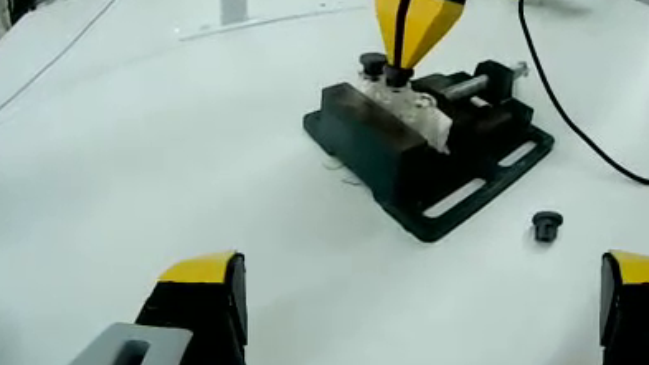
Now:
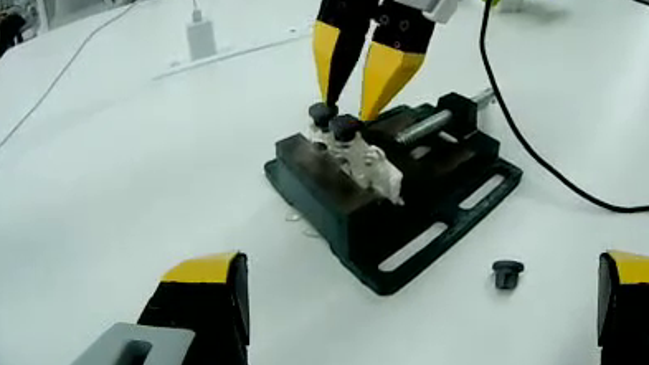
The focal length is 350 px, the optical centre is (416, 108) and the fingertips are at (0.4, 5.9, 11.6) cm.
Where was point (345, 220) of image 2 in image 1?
[396, 159]
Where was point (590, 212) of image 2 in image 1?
[618, 181]
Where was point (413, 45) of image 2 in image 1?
out of view
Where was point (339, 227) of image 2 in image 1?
[387, 168]
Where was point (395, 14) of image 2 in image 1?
out of view
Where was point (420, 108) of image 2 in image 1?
[454, 75]
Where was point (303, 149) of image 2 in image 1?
[349, 95]
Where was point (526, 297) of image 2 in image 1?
[563, 251]
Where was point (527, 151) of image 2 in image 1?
[562, 117]
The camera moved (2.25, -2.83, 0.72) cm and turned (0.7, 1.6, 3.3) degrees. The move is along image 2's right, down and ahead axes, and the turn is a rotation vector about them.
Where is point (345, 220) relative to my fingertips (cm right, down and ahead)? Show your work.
In image 1: (396, 159)
Lens distortion: too large to triangulate
Estimated depth ≈ 17.0 cm
Right of the camera ≈ -3.6 cm
Down from the camera ≈ 5.7 cm
Offset = (right, down, depth) − fingertips = (-3.6, 5.7, 17.0) − (0.4, 5.9, 11.6) = (-4.0, -0.2, 5.4) cm
Is that point where the fingertips would close? no
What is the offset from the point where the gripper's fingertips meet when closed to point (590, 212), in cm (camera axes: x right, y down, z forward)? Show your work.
In image 1: (618, 181)
Lens distortion: too large to triangulate
Estimated depth ≈ 23.7 cm
Right of the camera ≈ 13.4 cm
Down from the camera ≈ 8.0 cm
Offset = (right, down, depth) − fingertips = (13.4, 8.0, 23.7) − (0.4, 5.9, 11.6) = (13.0, 2.1, 12.1) cm
Is that point where the fingertips would close? no
